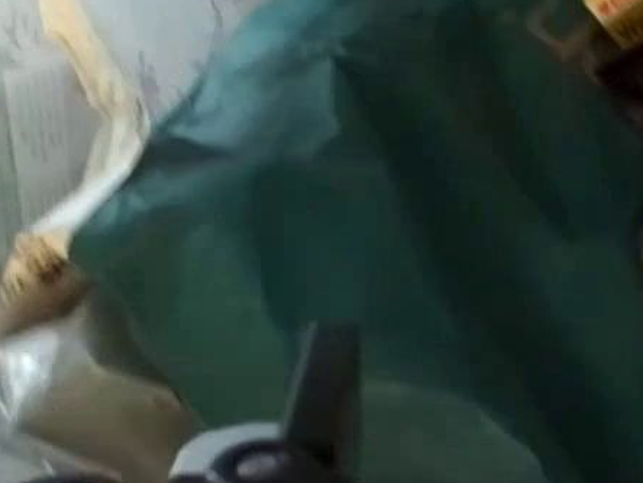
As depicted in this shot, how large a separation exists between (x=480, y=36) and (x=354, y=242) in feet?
0.496

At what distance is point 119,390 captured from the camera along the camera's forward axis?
273 millimetres

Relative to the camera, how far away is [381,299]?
0.928 feet

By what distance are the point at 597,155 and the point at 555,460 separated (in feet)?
0.506

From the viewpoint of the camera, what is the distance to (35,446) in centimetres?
26.3

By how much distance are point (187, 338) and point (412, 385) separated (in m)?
0.058

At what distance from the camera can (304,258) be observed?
284mm

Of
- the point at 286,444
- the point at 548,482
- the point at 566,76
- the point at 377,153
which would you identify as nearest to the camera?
the point at 286,444

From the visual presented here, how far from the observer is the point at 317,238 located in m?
0.289

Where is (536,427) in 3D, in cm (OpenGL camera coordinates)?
(5.6, -4.8, -27.2)

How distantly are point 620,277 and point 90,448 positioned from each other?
189 mm

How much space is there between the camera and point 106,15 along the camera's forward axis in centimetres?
63.6

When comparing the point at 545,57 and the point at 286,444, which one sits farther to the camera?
the point at 545,57

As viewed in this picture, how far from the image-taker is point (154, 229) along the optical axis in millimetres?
284

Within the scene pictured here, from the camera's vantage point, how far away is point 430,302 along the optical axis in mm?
288

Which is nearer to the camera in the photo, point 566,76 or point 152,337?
point 152,337

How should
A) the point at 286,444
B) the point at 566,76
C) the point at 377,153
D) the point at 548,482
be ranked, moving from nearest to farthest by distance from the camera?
the point at 286,444 < the point at 548,482 < the point at 377,153 < the point at 566,76

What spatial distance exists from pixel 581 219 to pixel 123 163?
158 millimetres

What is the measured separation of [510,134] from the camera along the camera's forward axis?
1.234ft

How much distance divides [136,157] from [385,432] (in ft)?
0.361

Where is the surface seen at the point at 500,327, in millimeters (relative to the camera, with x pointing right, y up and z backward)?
(55, -26, -324)

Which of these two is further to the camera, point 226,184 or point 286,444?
point 226,184

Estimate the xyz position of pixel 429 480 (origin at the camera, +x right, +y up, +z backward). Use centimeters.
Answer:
(2.7, -5.9, -26.3)
